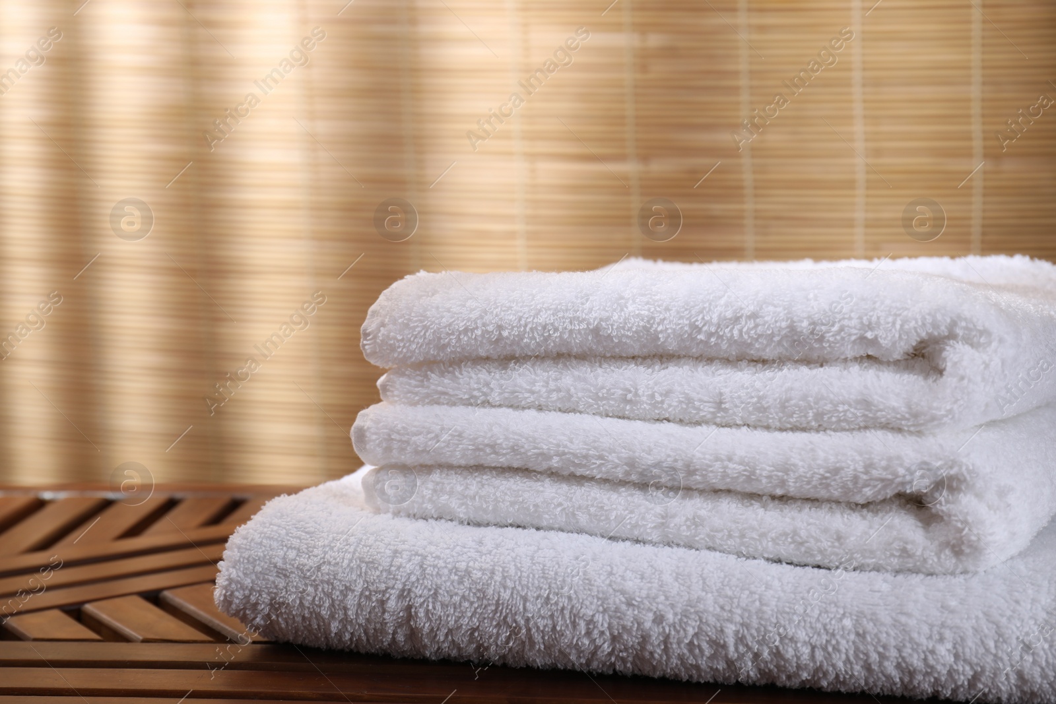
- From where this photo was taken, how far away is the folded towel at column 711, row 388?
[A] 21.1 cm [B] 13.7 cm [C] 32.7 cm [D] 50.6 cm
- [D] 50.6 cm
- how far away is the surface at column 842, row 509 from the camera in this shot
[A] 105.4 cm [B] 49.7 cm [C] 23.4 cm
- [B] 49.7 cm
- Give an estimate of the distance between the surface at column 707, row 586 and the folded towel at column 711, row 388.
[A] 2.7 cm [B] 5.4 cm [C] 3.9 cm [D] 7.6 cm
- [D] 7.6 cm
